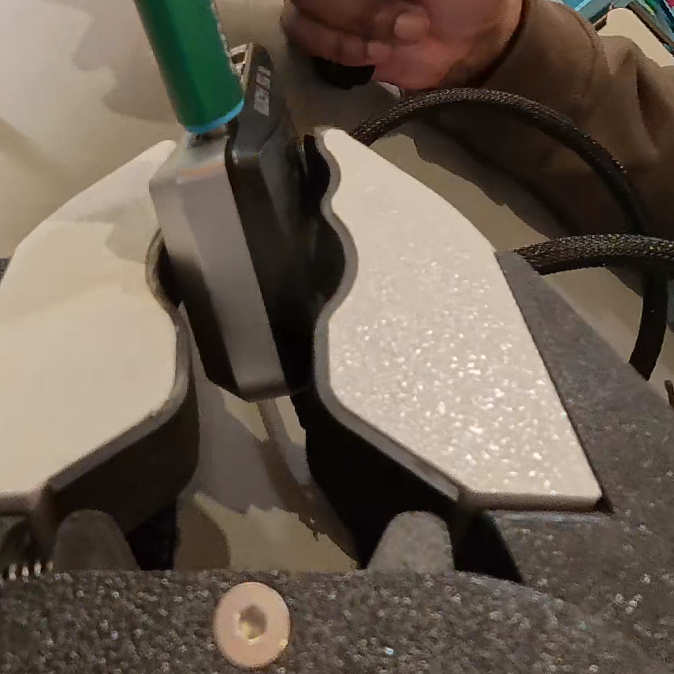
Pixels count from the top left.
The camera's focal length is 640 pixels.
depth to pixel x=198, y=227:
88 mm
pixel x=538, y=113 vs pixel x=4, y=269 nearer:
pixel x=4, y=269
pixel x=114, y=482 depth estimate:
70 mm
